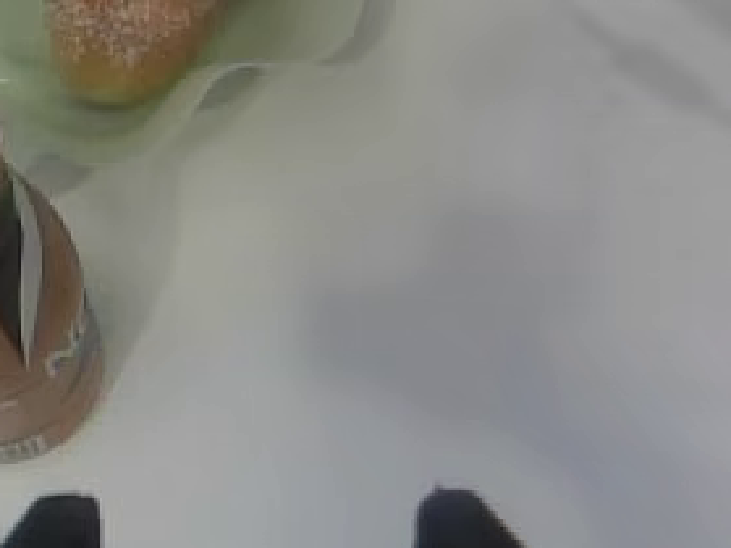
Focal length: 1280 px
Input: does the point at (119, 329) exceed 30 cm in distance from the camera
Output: yes
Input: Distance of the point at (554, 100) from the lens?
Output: 43.0 cm
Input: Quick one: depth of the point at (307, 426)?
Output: 37.6 cm
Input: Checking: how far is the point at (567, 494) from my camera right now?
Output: 37.5 cm
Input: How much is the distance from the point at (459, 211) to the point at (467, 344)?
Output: 4.5 cm
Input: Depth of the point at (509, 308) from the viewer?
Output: 39.8 cm
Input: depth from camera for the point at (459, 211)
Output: 41.0 cm
